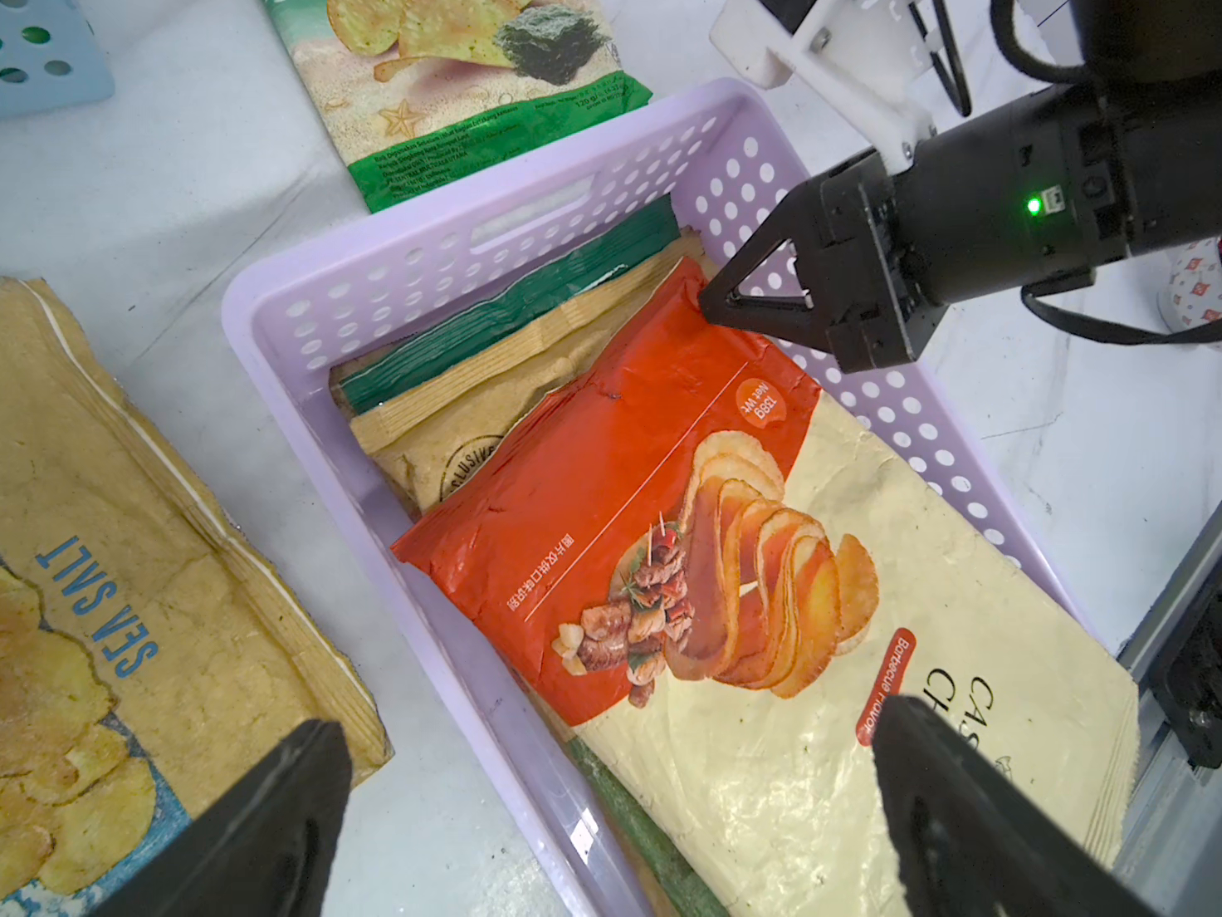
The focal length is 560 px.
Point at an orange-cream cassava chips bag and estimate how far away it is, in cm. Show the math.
Pixel: (720, 576)
Edges: (645, 808), (950, 508)
Size in pixels = sqrt((950 - 645)^2 + (808 - 508)^2) = 428 px
Actual size: about 17.0 cm
Distance from the camera = focal length * actual size / size in pixels = 560 * 17.0 / 428 = 22.2 cm
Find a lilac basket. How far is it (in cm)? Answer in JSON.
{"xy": [365, 285], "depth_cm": 20.5}
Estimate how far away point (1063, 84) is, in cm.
15.8
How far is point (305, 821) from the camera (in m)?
0.08
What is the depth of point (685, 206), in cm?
31.2
